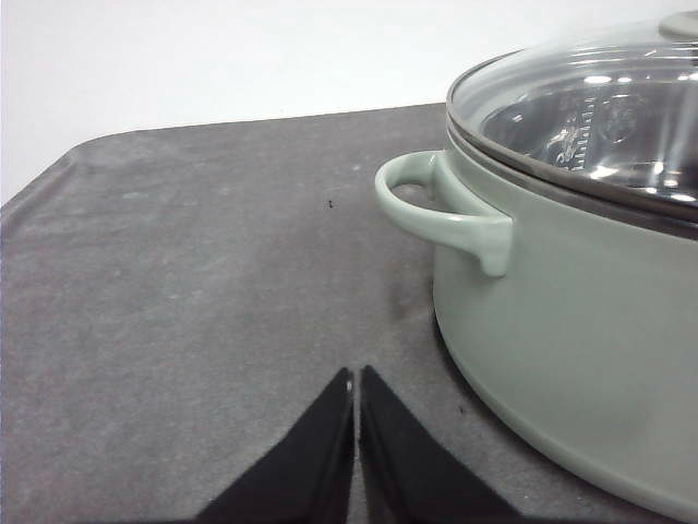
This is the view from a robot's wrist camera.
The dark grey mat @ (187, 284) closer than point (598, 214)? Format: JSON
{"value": false}
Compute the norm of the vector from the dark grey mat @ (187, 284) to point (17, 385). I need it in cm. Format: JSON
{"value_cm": 12.4}
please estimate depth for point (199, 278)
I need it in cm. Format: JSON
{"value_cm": 38.8}
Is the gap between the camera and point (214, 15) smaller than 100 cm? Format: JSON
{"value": true}
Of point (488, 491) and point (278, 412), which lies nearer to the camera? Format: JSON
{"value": "point (488, 491)"}
